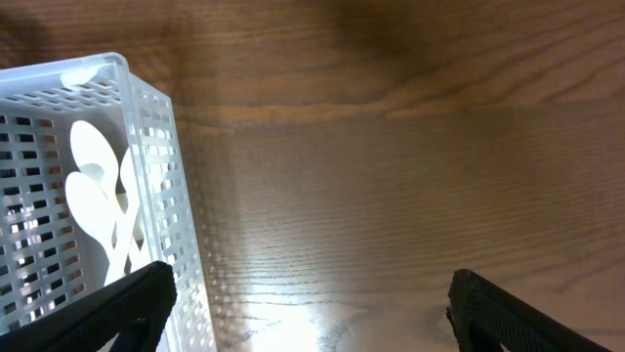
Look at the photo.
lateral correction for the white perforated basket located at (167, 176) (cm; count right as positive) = -11
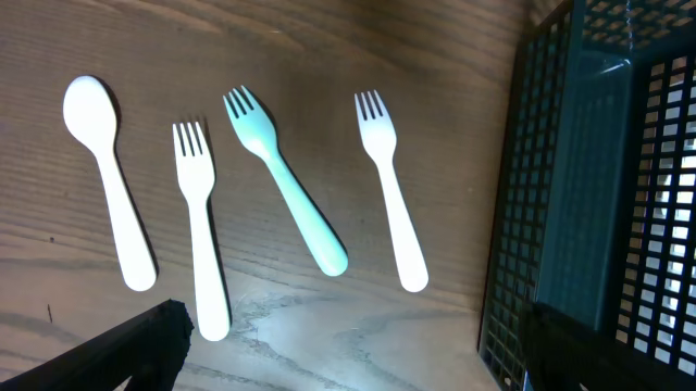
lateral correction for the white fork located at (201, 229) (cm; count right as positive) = -11
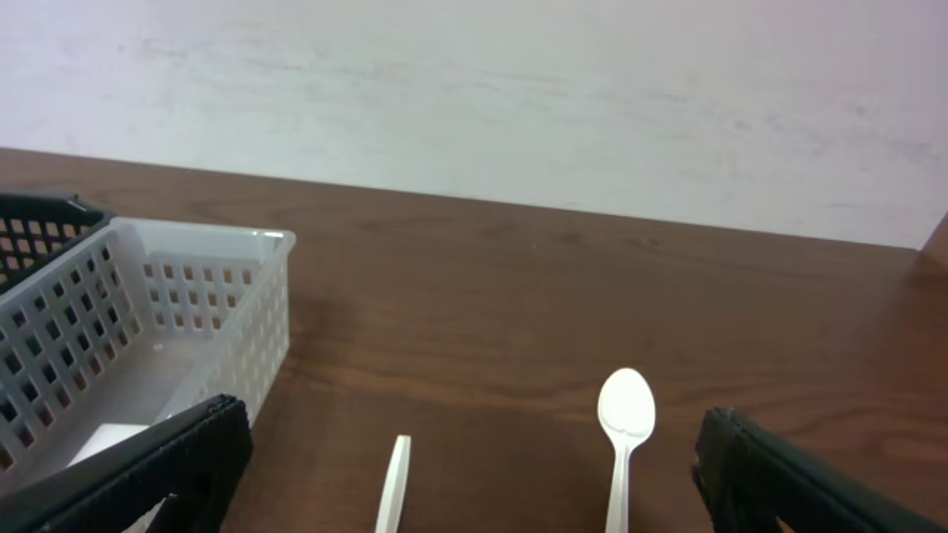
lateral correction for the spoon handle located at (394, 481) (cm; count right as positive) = -4
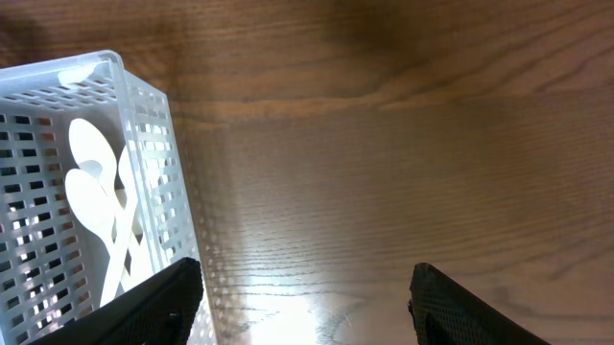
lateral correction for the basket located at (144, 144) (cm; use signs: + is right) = -11
